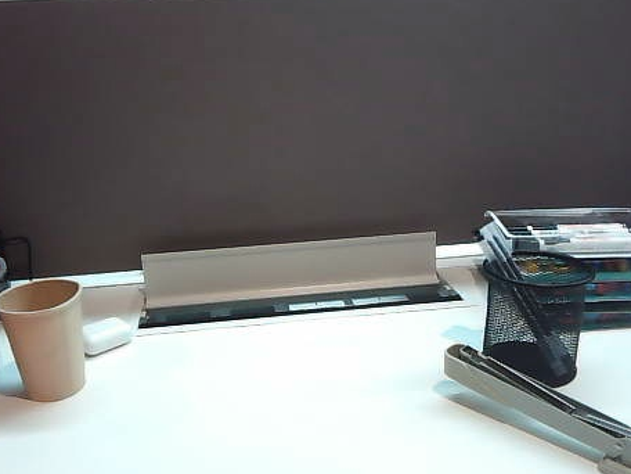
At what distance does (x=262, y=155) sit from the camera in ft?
2.501

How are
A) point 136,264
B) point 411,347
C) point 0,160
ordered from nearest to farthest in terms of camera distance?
point 411,347 → point 0,160 → point 136,264

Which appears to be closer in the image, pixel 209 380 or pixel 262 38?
pixel 209 380

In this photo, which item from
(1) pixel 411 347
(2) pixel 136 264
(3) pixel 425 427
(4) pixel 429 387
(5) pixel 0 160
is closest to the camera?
(3) pixel 425 427

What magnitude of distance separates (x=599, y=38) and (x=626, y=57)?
4.5 cm

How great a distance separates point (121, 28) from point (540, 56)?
19.19 inches

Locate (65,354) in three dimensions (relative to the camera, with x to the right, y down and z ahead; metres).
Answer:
(-0.218, 0.102, 0.534)

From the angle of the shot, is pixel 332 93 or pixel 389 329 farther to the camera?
pixel 332 93

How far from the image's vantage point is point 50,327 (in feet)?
1.689

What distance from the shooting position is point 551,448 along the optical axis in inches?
18.58

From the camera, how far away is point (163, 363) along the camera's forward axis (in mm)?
605

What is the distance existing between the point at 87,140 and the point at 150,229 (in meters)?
0.127

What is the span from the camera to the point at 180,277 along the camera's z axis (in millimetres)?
757

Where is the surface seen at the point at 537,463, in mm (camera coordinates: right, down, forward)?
(160, 164, 456)

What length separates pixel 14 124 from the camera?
2.310ft

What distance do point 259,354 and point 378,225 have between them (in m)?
0.275

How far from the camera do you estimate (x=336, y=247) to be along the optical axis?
78.0cm

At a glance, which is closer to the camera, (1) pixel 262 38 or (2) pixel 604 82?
(1) pixel 262 38

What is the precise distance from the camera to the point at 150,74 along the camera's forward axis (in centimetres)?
71.1

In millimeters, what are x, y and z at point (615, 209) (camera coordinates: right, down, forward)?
(348, -31, 758)

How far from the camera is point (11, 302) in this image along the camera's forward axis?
21.36 inches

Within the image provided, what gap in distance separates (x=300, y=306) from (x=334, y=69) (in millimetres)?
277

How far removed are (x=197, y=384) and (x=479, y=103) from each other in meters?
0.480
